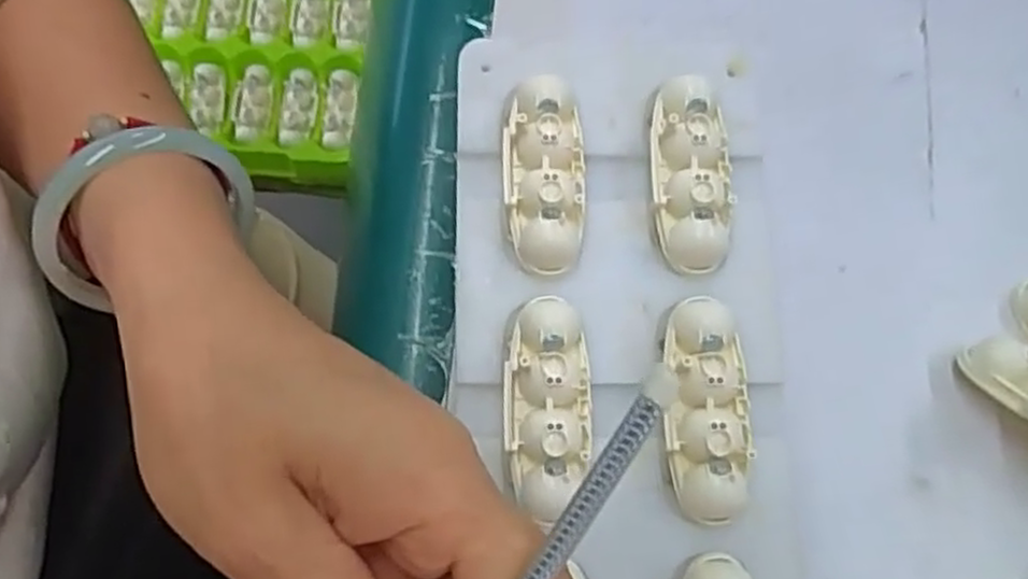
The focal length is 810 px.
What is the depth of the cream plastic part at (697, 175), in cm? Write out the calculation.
Edge pixels: (683, 75), (699, 273)
Physical size: about 6.2 cm
Apparent size = sqrt((699 - 683)^2 + (273 - 75)^2) = 199 px
Depth = focal length * physical size / apparent size = 810 * 6.2 / 199 = 25.2 cm
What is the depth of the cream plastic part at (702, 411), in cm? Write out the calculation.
Edge pixels: (694, 296), (717, 524)
Physical size: about 6.6 cm
Apparent size = sqrt((717 - 694)^2 + (524 - 296)^2) = 229 px
Depth = focal length * physical size / apparent size = 810 * 6.6 / 229 = 23.3 cm
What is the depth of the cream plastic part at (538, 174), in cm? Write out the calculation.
Edge pixels: (540, 75), (547, 274)
Physical size: about 6.2 cm
Apparent size = sqrt((547 - 540)^2 + (274 - 75)^2) = 199 px
Depth = focal length * physical size / apparent size = 810 * 6.2 / 199 = 25.2 cm
